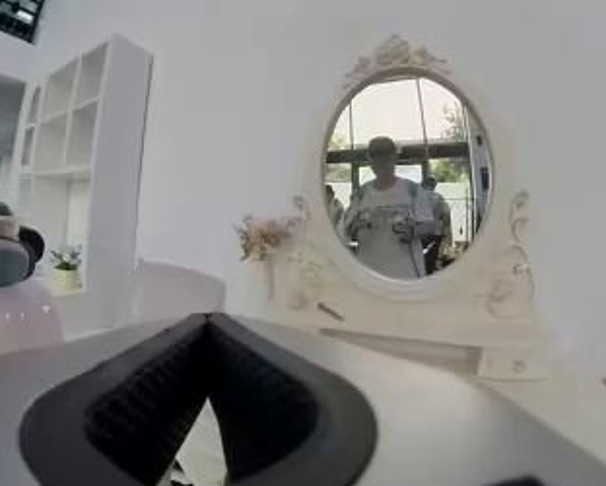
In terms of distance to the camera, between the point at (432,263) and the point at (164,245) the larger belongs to the point at (164,245).
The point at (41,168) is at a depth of 115cm.
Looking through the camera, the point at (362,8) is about 78cm away.
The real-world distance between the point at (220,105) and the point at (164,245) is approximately 62cm.
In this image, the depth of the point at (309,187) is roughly 89cm.
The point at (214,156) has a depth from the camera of 101cm.
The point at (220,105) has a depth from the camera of 99cm.
